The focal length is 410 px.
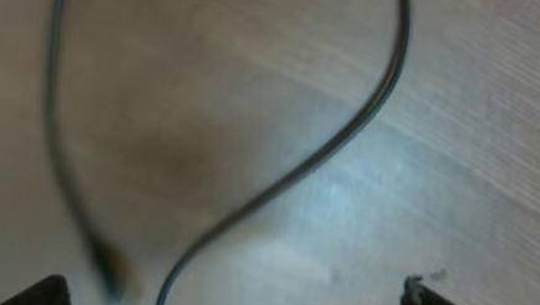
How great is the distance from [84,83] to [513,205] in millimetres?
257

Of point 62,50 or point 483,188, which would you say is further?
point 483,188

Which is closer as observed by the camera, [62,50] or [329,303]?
[62,50]

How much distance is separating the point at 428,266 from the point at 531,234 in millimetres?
65

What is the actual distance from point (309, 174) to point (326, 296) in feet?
0.24

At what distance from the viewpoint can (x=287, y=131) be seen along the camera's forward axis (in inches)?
9.11

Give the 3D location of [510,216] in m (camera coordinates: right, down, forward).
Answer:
(0.142, 0.038, 0.248)

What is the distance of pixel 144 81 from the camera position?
22.1 centimetres

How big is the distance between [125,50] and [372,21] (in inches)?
5.48

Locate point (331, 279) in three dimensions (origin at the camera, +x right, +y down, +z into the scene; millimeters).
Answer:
(35, 74, 238)

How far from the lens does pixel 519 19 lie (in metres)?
0.24

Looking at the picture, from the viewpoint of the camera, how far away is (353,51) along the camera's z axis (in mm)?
233

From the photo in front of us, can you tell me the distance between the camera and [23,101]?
0.21 meters

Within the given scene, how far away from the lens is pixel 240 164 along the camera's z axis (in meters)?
0.23

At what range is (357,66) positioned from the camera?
23.4 cm

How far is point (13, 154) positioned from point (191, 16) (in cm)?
12.5

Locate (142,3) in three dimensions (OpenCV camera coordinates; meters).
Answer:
(-0.070, -0.082, 0.219)

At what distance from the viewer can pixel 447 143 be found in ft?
0.79

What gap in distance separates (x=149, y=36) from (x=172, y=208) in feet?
0.32

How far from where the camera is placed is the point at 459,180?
9.60 inches

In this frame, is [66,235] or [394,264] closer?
[66,235]
